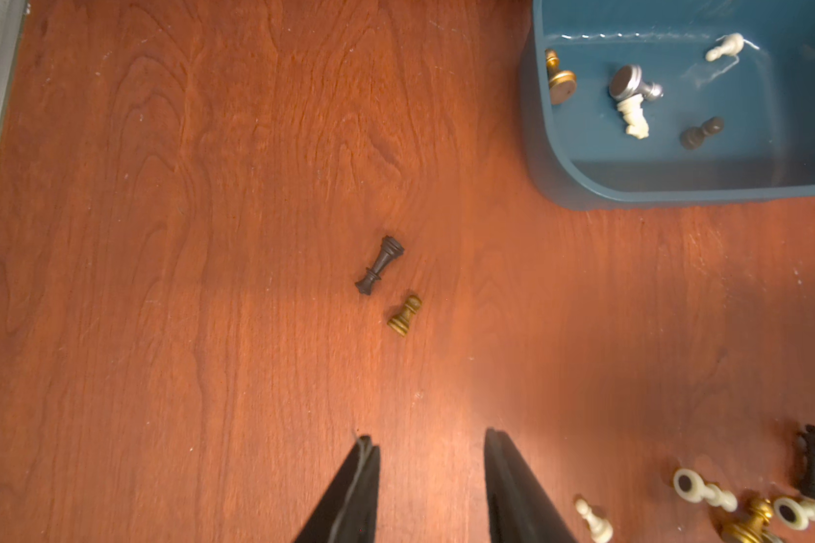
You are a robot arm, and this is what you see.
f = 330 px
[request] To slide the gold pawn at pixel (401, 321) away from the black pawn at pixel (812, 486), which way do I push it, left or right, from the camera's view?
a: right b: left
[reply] b: left
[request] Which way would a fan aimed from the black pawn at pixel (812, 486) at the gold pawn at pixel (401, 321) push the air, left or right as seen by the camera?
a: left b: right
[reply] a: left
